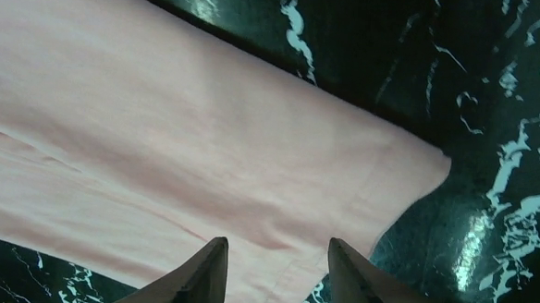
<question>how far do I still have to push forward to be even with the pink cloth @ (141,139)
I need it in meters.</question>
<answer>0.075 meters forward.</answer>
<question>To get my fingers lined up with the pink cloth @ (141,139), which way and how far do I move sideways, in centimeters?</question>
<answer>7.7 centimeters to the left, roughly.</answer>
